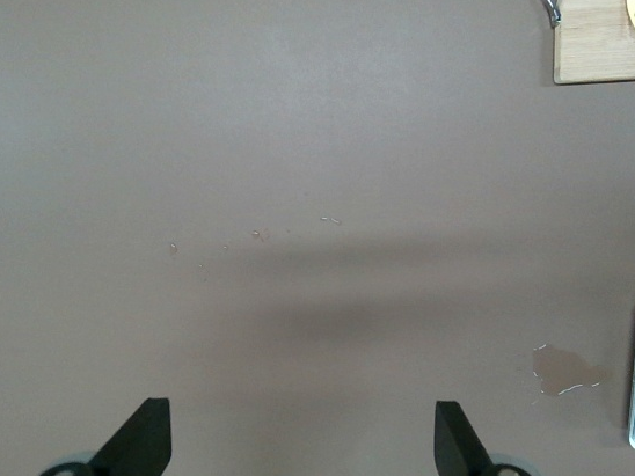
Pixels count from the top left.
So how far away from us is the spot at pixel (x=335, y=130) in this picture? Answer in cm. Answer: 51.4 cm from the camera.
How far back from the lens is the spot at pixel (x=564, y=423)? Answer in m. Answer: Depth: 0.567 m.
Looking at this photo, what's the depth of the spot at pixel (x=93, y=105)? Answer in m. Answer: It's roughly 0.524 m from the lens.
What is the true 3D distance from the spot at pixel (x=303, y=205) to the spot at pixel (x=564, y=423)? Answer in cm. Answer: I'd say 44.1 cm.
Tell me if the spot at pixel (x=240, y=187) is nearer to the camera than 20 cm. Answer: No.
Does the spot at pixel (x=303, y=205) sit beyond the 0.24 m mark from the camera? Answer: Yes.
